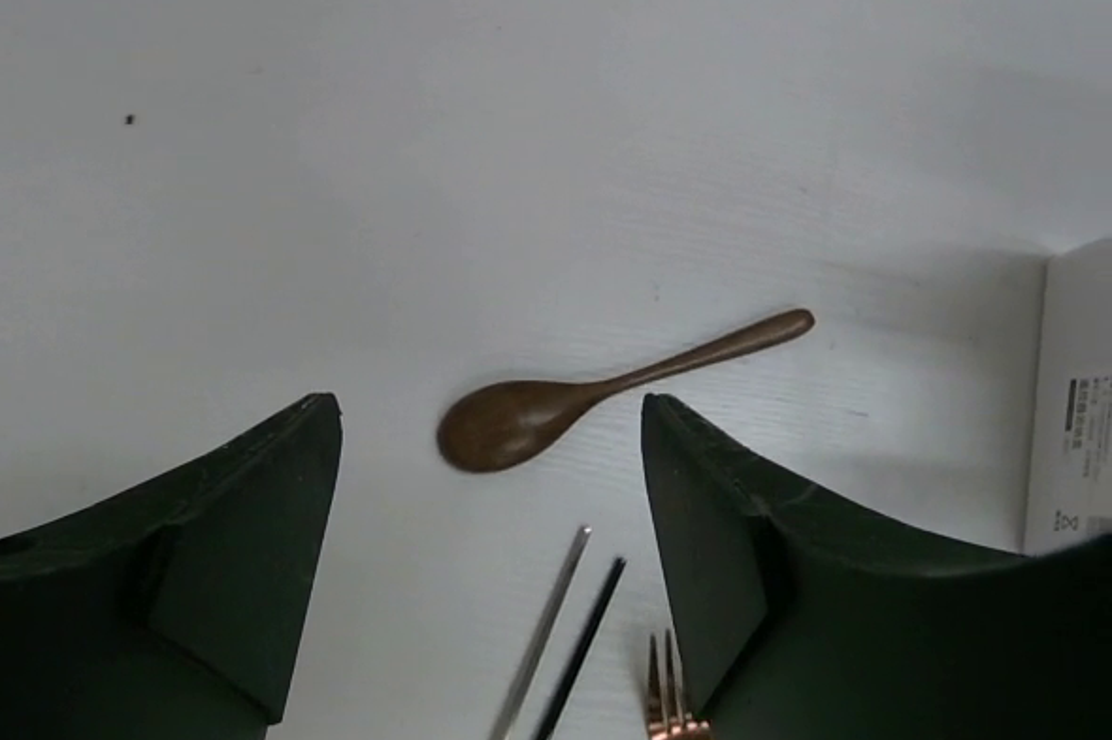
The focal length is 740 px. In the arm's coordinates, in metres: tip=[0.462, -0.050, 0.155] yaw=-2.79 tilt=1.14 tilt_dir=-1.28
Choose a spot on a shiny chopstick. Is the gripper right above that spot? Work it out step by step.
Shiny chopstick: at (543, 629)
Where the gripper would land: (456, 459)
Error right in the picture ≈ 0.033 m
Error up in the picture ≈ -0.063 m
Picture right, in the arm's axes = (cos(yaw), sin(yaw)) = (cos(-2.79), sin(-2.79)) = (-0.939, -0.344)
Picture up, in the arm's axes = (-sin(yaw), cos(yaw)) = (0.344, -0.939)
Move = error right × picture right + error up × picture up = 0.033 × (-0.939, -0.344) + (-0.063) × (0.344, -0.939) = (-0.053, 0.048) m
Target = tip + move = (0.462, -0.050) + (-0.053, 0.048) = (0.409, -0.002) m
Length of the move = √((-0.053)² + 0.048²) = 0.072 m
Lined up (within 0.02 m)? 0.072 ≥ 0.02, so no
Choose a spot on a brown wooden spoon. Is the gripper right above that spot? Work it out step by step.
Brown wooden spoon: at (502, 422)
Where the gripper would land: (456, 459)
Error right in the picture ≈ 0.017 m
Error up in the picture ≈ 0.013 m
Picture right, in the arm's axes = (cos(yaw), sin(yaw)) = (cos(-2.79), sin(-2.79)) = (-0.939, -0.344)
Picture up, in the arm's axes = (-sin(yaw), cos(yaw)) = (0.344, -0.939)
Move = error right × picture right + error up × picture up = 0.017 × (-0.939, -0.344) + 0.013 × (0.344, -0.939) = (-0.011, -0.018) m
Target = tip + move = (0.462, -0.050) + (-0.011, -0.018) = (0.451, -0.068) m
Length of the move = √((-0.011)² + (-0.018)²) = 0.021 m
Lined up (within 0.02 m)? 0.021 ≥ 0.02, so no
